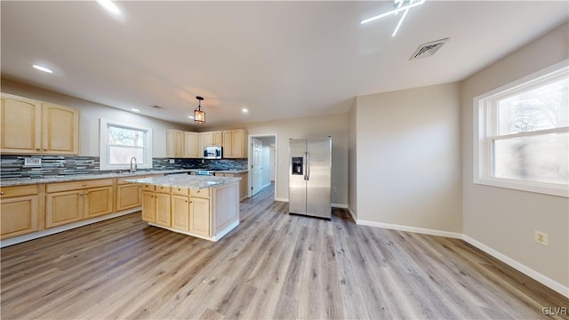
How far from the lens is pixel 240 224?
3.07m

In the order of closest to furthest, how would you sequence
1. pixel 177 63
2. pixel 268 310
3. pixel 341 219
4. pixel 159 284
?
pixel 268 310 < pixel 159 284 < pixel 177 63 < pixel 341 219

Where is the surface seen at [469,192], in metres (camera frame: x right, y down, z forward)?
(2.79, 0.49, 2.41)

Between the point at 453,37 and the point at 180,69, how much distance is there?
3133 mm

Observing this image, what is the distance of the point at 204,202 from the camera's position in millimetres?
2447

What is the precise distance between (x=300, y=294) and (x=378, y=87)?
3.11 m

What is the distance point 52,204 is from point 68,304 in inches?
87.8

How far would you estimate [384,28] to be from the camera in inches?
58.2

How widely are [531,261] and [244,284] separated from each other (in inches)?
120

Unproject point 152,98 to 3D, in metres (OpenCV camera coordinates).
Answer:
(-2.59, -1.21, 3.14)

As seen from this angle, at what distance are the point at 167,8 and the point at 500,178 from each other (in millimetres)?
4112

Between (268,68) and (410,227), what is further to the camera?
(410,227)

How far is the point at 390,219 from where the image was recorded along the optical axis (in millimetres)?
2900

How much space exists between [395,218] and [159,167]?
6049 millimetres

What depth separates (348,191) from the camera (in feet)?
13.4

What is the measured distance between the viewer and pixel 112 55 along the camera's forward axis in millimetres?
1883

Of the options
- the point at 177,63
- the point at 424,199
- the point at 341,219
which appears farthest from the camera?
the point at 341,219

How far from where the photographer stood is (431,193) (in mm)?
2676

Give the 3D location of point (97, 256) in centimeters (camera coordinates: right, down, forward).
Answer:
(-237, 122, 203)

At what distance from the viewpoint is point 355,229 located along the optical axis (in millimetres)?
2879

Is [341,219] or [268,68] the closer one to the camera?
[268,68]

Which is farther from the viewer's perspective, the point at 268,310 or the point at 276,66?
the point at 276,66

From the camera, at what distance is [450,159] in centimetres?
258
